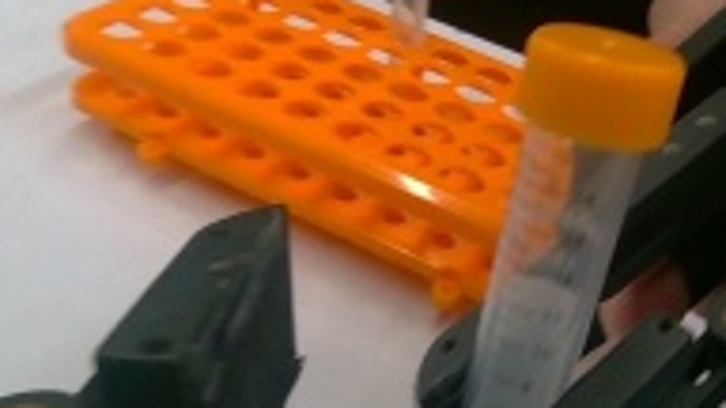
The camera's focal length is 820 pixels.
Q1. How far is the orange rack at pixel (304, 85) from where the picture was taken?
A1. I'd estimate 339 millimetres.

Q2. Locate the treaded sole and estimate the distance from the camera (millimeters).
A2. I don't see any treaded sole in this image.

Q3. So how far away from us is the point at (724, 315) in this picture?
A3. 126 millimetres or so.

